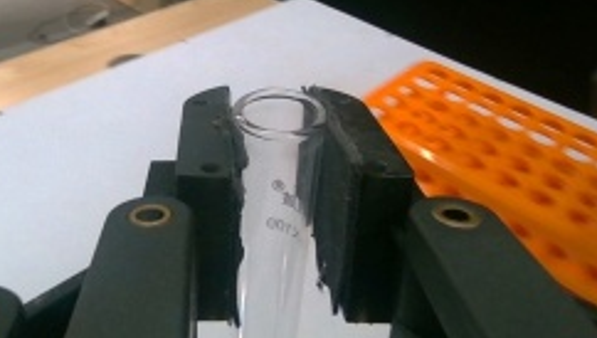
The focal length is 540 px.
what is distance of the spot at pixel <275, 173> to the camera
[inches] About 4 in
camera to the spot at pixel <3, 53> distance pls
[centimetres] About 163 cm
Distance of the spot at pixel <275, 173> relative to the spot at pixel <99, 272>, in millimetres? About 40 mm
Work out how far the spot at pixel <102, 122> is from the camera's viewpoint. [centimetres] About 40 cm
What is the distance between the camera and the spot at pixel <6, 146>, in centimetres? About 36 cm
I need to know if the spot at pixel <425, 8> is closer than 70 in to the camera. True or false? True
